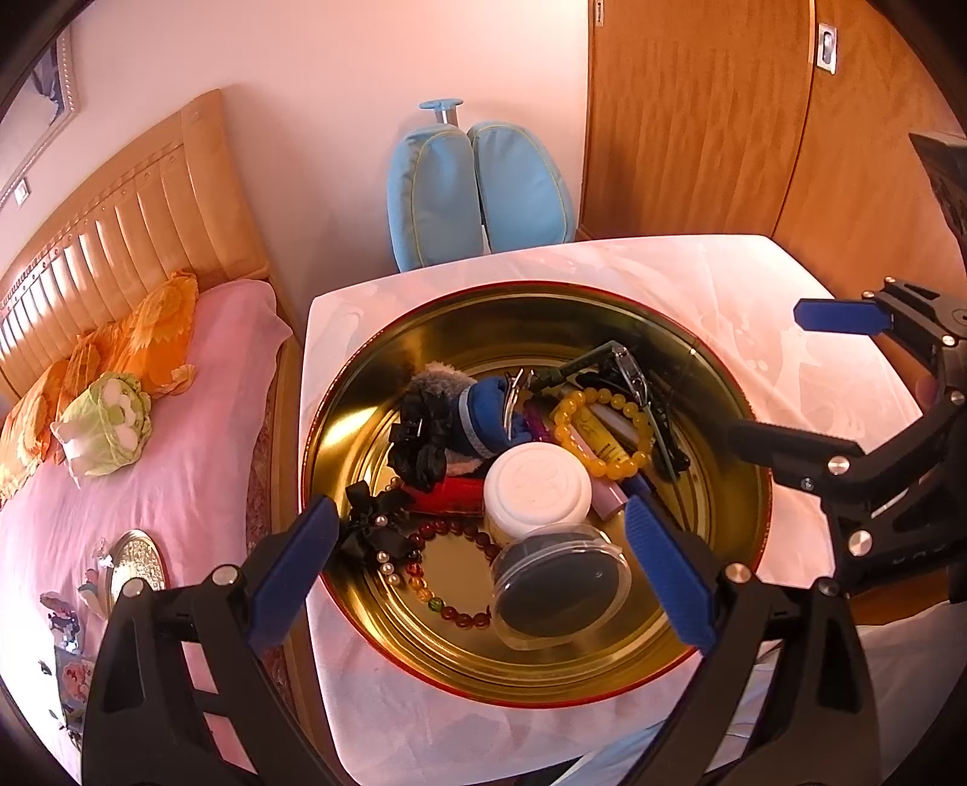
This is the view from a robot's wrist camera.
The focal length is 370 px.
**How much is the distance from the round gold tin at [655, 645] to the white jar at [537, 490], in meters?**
Approx. 0.126 m.

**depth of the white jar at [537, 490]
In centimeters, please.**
Approx. 18.8 cm.

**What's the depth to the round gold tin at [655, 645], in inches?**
Approx. 6.6 in.

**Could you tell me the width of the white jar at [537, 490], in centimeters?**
Approx. 5.9 cm.

